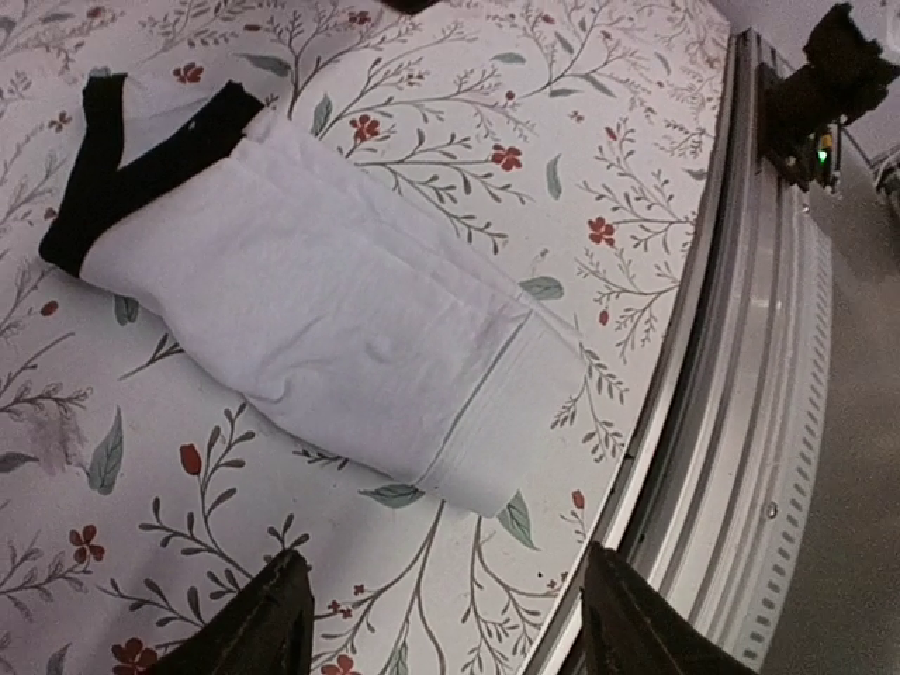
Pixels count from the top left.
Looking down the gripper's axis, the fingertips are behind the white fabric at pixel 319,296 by 8.5 centimeters.
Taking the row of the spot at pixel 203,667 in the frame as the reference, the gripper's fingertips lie above it.
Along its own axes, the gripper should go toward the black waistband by 12.8 centimeters to the left and 7.2 centimeters up.
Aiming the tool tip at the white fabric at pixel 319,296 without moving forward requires 4.3 centimeters to the left and 3.0 centimeters up.
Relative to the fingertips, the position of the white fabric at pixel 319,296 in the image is higher.
